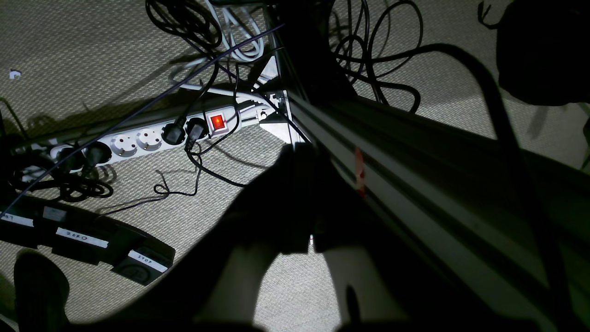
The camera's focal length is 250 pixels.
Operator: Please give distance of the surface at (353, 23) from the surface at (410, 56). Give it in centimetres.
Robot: Approximately 17.7 cm.
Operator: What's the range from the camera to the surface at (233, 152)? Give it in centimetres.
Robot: Approximately 63.5 cm.
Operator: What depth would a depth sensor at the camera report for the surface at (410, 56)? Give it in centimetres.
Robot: Approximately 63.5 cm.
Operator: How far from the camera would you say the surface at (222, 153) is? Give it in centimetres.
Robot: Approximately 62.9 cm.
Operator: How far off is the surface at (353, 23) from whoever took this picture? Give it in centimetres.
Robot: Approximately 57.4 cm.
